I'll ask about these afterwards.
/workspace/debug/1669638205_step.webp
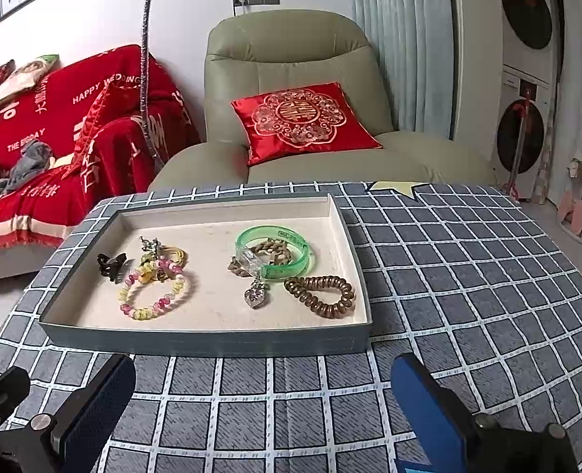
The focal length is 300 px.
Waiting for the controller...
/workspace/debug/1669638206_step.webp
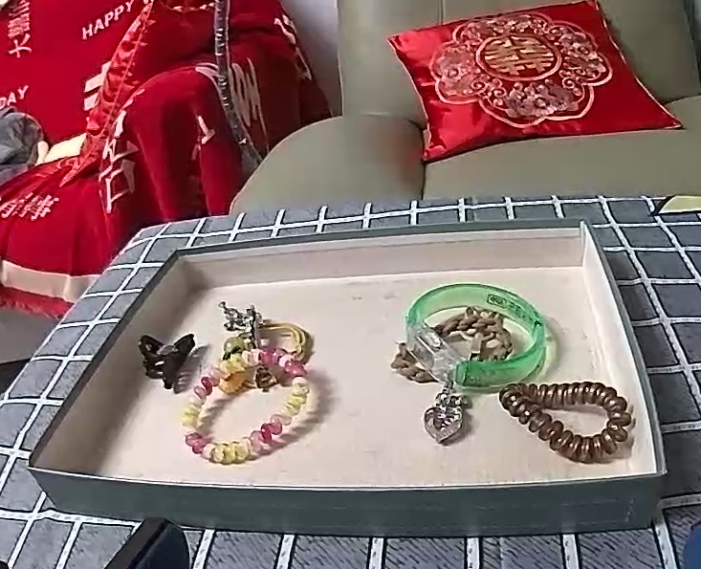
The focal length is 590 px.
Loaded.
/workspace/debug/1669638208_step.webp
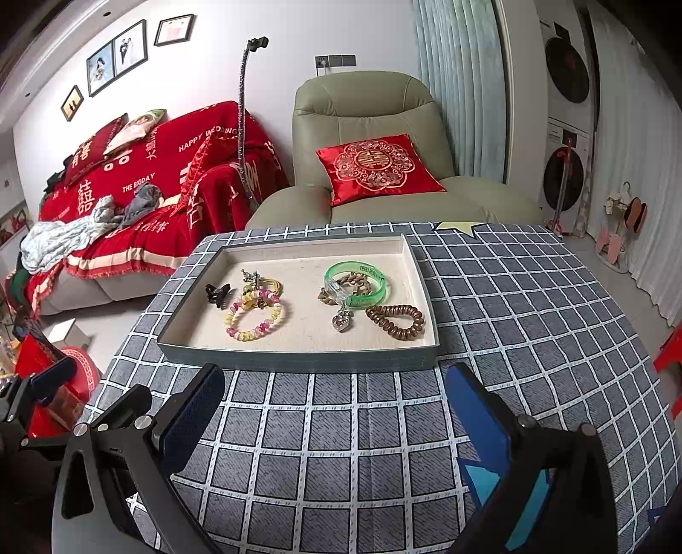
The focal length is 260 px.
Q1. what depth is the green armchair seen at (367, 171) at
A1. 872 millimetres

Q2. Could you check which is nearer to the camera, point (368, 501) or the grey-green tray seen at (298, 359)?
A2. point (368, 501)

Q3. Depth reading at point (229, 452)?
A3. 177 millimetres

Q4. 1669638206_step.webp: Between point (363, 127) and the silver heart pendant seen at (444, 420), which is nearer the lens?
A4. the silver heart pendant seen at (444, 420)

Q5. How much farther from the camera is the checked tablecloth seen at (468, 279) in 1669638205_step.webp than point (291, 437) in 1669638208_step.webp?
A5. 97 millimetres

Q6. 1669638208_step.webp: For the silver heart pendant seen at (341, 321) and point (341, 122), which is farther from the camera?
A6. point (341, 122)

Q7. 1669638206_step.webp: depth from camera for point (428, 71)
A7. 996 millimetres

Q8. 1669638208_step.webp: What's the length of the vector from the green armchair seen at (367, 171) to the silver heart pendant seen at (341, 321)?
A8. 762 millimetres

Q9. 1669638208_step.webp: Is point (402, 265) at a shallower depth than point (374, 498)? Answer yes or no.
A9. no

